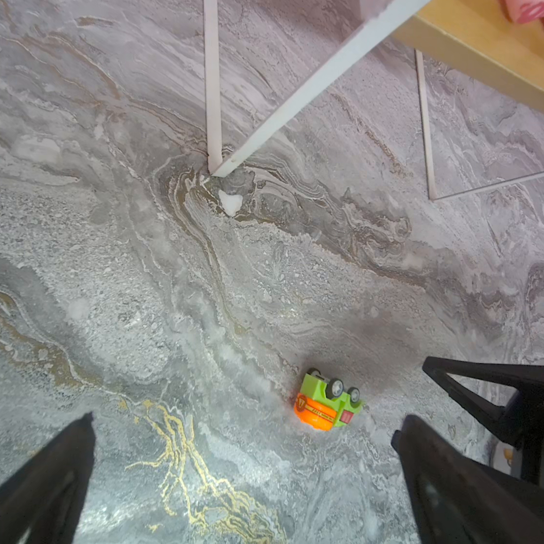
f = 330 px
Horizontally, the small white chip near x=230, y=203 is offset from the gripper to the left.
